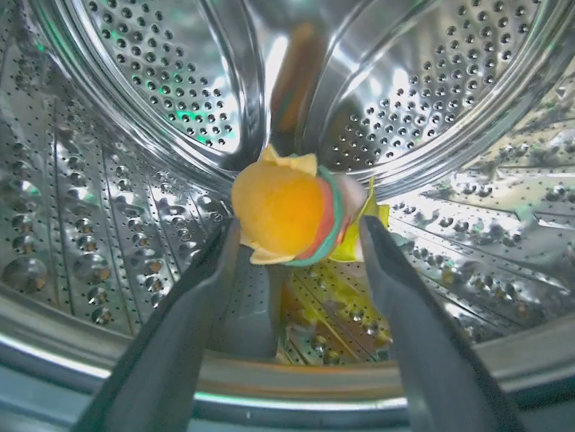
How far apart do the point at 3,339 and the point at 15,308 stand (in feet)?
0.047

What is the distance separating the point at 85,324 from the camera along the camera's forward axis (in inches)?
6.10

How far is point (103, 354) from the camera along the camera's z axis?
148 millimetres

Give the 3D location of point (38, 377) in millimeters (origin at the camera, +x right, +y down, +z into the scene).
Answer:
(-110, 71, 137)

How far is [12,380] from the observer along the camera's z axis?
0.130 m

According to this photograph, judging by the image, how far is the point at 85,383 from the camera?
14.2 cm

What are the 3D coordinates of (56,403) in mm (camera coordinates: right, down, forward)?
(-99, 81, 133)

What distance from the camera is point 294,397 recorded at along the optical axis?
0.137 meters

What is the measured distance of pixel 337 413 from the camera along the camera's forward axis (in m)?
0.129

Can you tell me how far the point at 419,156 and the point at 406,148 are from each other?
1.8 centimetres

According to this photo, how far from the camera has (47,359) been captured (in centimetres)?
14.1

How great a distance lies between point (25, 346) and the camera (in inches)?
5.48

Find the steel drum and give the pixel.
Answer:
(68, 209)
